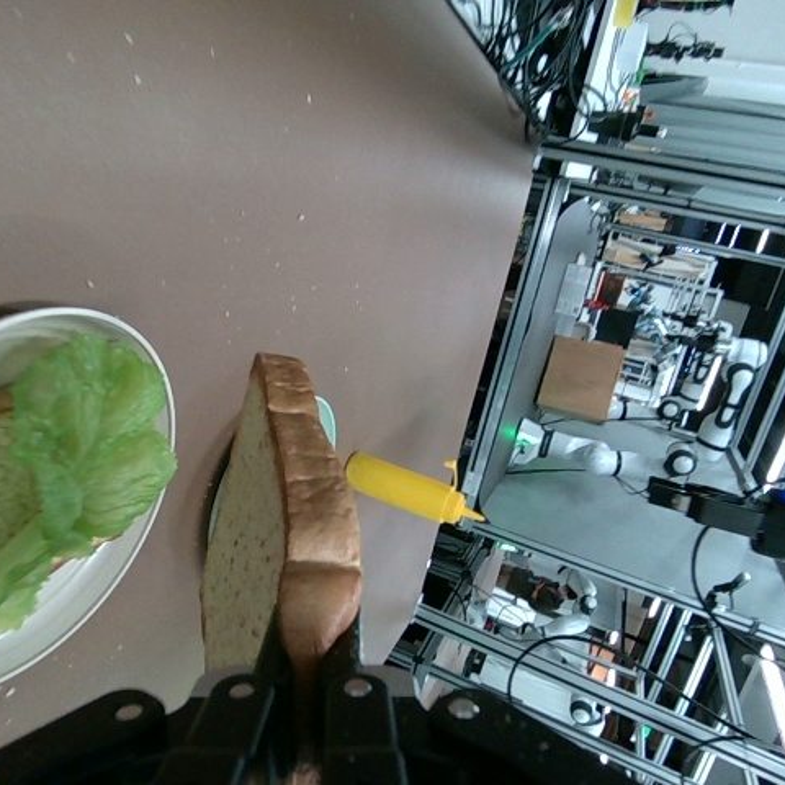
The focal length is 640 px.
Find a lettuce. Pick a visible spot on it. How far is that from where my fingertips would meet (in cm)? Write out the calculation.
Where the fingertips would meet: pixel (314, 638), depth ≈ 16.4 cm
Lettuce: pixel (89, 399), depth ≈ 33.2 cm
Ahead = object depth − fingertip depth = 33.2 − 16.4 = 16.8 cm
Right of the fingertips ≈ -12.9 cm
Down from the fingertips ≈ -6.2 cm
Total distance = √(ahead² + right² + down²) = √(16.8² + (-12.9)² + (-6.2)²) = 22.1 cm
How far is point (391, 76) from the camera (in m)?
0.603
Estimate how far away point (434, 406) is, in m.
1.204
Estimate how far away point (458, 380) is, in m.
1.350
